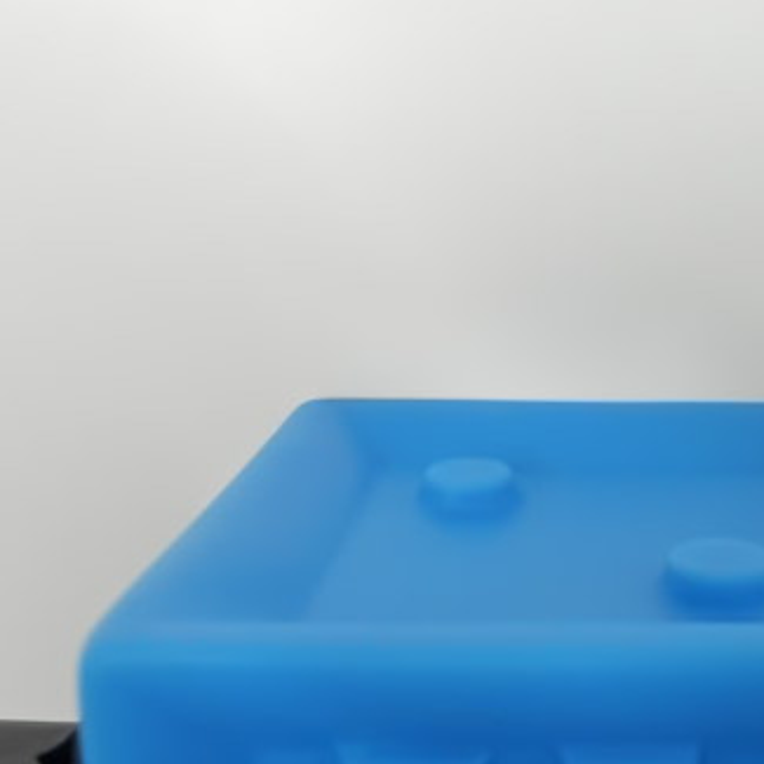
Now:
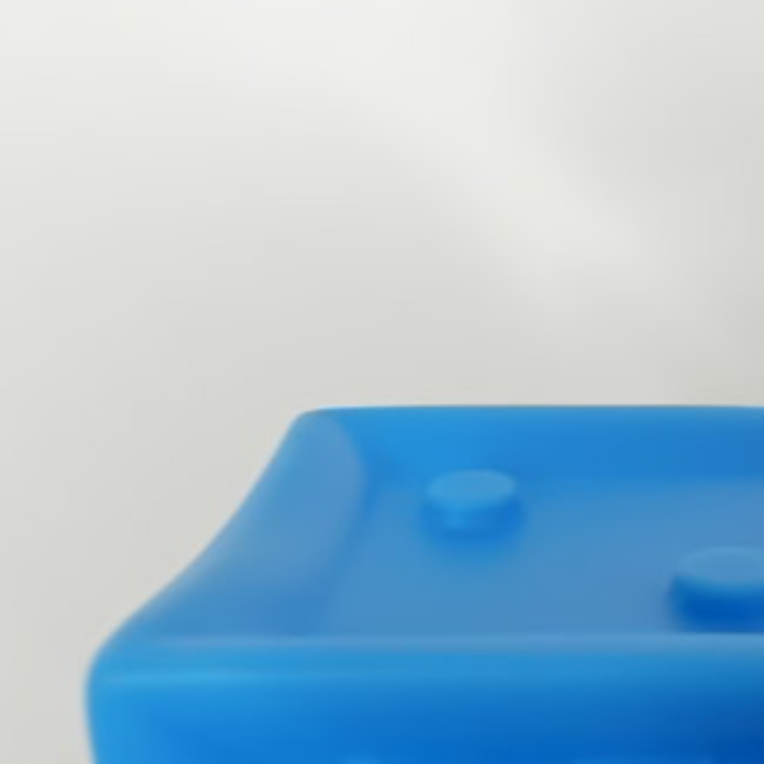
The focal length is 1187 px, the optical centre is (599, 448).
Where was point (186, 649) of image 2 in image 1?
on the gripper
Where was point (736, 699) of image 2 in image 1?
moved
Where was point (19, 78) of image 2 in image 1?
out of view
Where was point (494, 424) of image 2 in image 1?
moved
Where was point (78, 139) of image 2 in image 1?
out of view
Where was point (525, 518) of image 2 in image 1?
moved
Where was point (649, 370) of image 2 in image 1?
out of view
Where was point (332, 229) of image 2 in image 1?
out of view
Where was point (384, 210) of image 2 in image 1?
out of view
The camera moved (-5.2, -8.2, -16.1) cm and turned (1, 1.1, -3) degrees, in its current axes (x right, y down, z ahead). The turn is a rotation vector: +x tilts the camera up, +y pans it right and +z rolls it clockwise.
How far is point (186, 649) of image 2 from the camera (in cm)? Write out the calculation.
Same point in image 1: it moves with the camera, so can't triangulate
Estimated depth ≈ 6.8 cm
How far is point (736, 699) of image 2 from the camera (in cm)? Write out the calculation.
Same point in image 1: it moved, so can't triangulate
Estimated depth ≈ 6.7 cm
